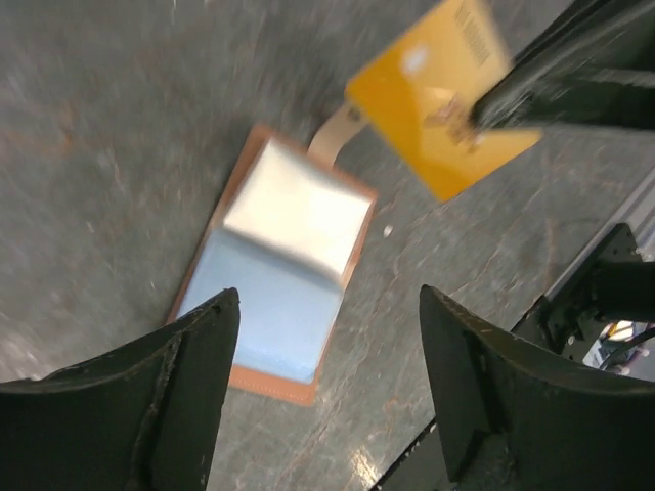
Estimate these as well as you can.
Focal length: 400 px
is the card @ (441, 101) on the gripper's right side Yep.
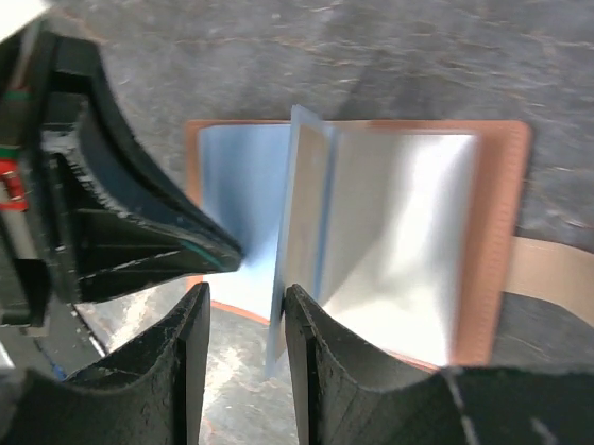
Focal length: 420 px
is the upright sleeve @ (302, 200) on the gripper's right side Yep.
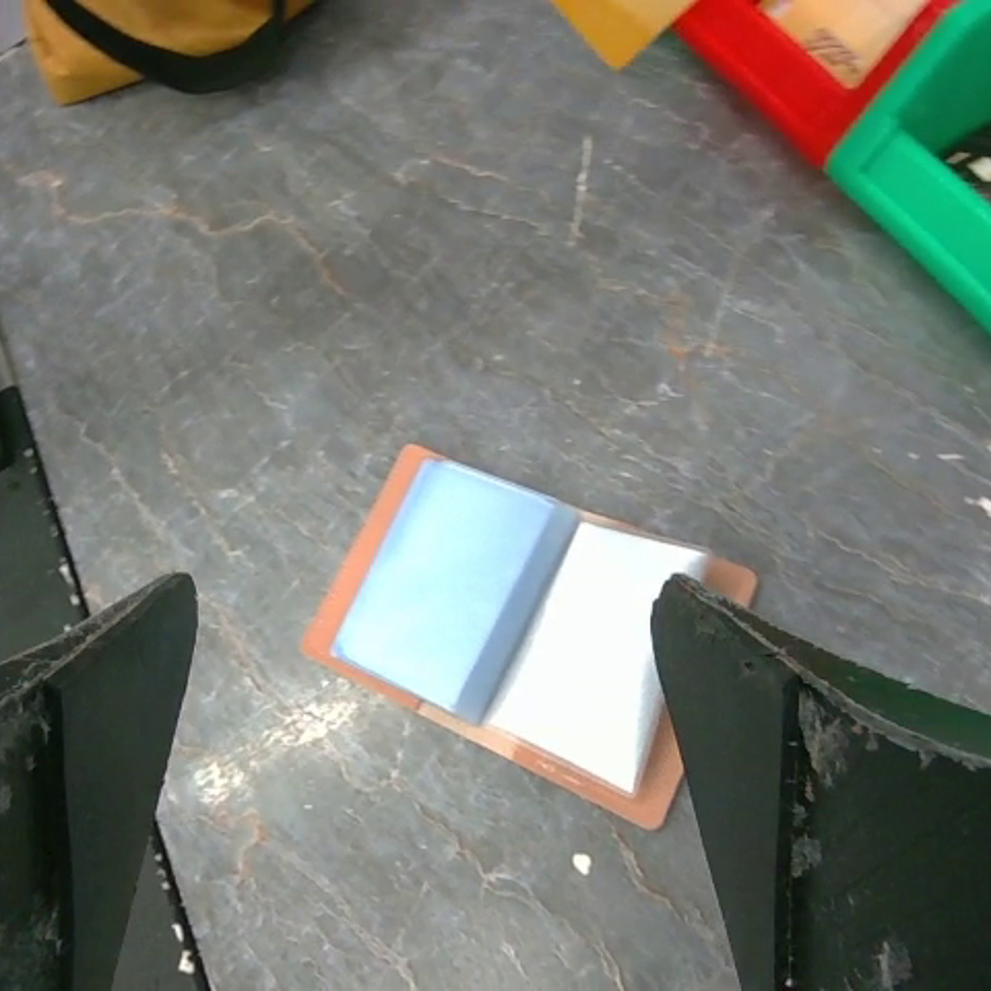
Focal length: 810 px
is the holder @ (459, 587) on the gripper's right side Yep.
